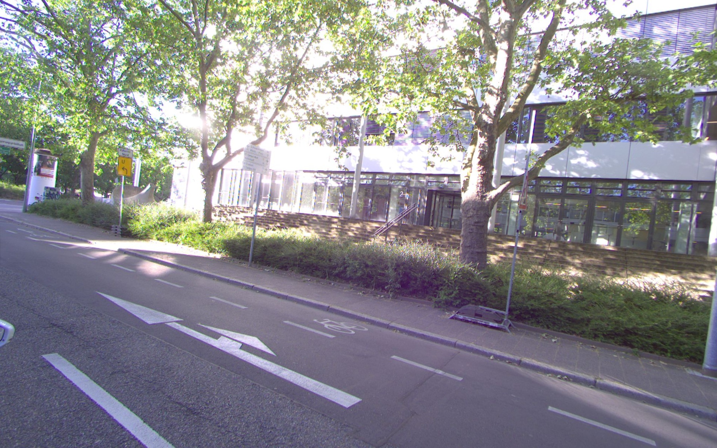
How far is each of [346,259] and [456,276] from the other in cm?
285

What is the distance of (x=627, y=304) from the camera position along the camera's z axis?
7197 mm

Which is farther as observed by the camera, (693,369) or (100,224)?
(100,224)

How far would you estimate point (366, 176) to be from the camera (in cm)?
3032

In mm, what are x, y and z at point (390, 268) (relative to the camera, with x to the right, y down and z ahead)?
(739, 817, 9064)

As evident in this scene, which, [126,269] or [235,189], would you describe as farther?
[235,189]

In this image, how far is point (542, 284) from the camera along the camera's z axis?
26.7 feet

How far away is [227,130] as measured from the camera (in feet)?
51.3

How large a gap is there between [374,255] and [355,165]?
1632cm

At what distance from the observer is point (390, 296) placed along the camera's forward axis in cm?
886

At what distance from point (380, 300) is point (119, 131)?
19953 mm

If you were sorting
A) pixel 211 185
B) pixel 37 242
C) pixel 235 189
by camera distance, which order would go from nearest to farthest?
pixel 37 242 < pixel 211 185 < pixel 235 189

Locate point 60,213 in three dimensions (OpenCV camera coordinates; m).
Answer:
(-15.50, -1.01, 19.05)

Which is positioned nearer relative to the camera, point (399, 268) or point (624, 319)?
point (624, 319)

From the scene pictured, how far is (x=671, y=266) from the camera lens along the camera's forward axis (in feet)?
40.2

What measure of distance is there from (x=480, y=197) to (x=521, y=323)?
2.82 metres

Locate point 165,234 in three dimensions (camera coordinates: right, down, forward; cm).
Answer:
(-747, 2, 1411)

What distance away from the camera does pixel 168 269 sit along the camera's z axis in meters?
9.85

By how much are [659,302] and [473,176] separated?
4.54 meters

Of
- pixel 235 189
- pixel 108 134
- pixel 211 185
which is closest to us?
pixel 211 185

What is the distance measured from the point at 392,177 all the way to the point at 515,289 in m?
16.7

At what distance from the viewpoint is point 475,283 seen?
7955mm

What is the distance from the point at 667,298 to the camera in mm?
7595
